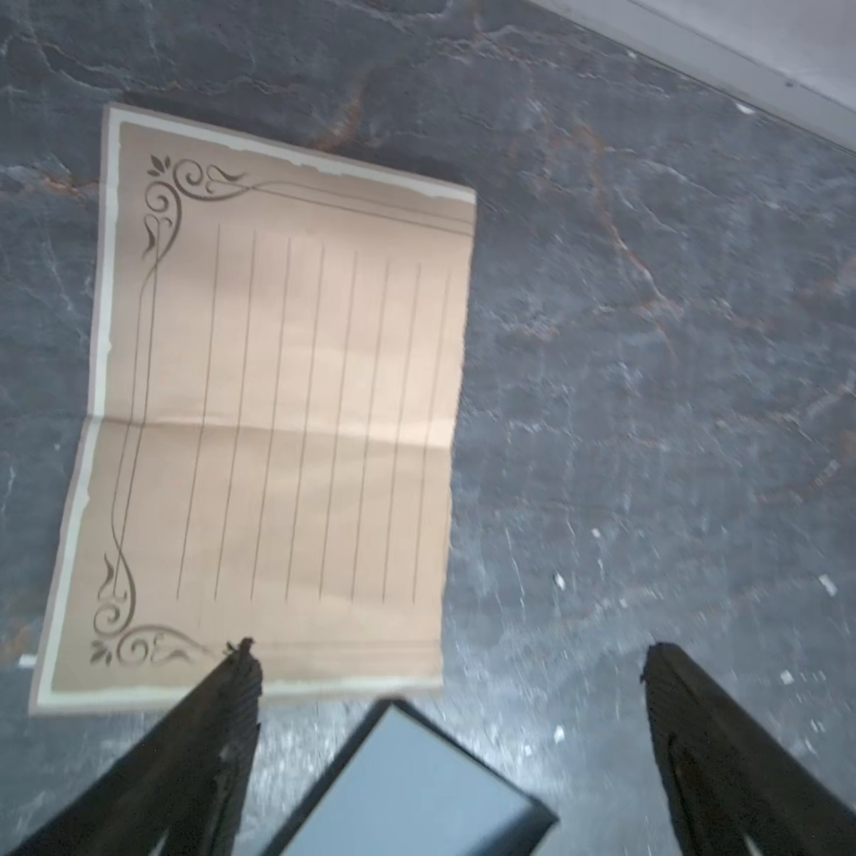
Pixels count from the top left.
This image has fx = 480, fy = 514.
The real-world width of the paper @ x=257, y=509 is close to 12.9 centimetres.
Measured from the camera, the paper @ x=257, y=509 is 17.4 centimetres away.
